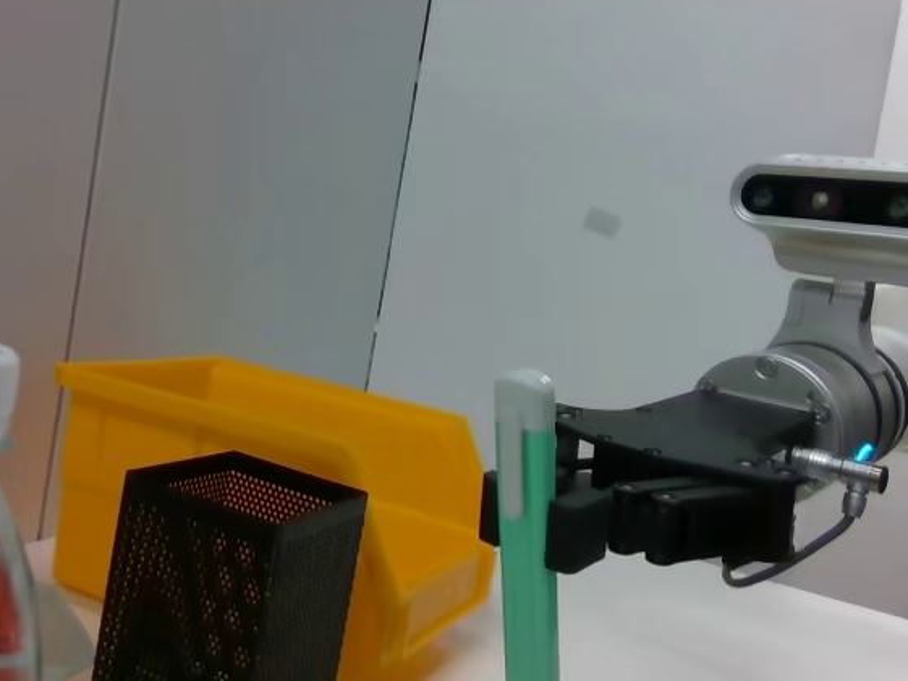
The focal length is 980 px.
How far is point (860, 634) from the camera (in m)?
0.693
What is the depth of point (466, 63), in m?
0.949
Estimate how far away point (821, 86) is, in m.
0.824
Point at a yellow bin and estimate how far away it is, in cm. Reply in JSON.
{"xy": [151, 413], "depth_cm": 50.5}
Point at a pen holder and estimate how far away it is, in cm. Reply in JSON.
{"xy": [230, 583], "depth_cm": 35.6}
